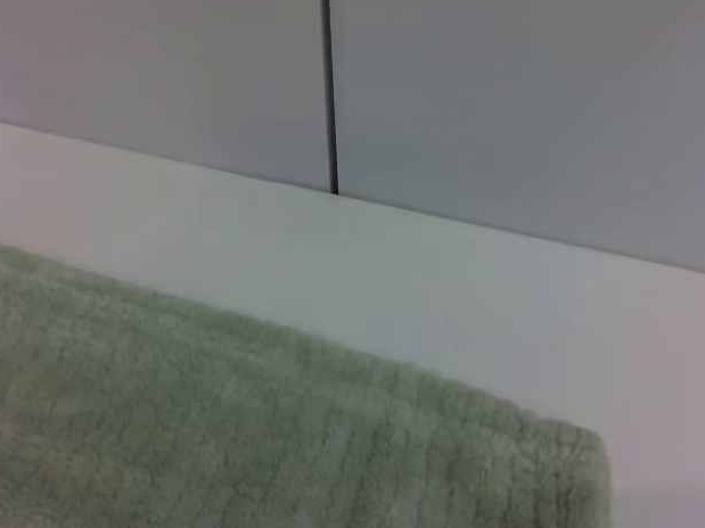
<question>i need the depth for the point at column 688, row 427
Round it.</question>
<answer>23 cm</answer>
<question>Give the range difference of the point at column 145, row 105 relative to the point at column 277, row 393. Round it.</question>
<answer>7 cm</answer>
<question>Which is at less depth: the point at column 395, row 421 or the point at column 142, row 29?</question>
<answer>The point at column 395, row 421</answer>
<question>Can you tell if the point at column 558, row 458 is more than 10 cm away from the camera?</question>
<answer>Yes</answer>
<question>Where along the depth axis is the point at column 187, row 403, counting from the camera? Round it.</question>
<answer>23 cm</answer>
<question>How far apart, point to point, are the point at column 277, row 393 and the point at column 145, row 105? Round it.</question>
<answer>15 cm</answer>
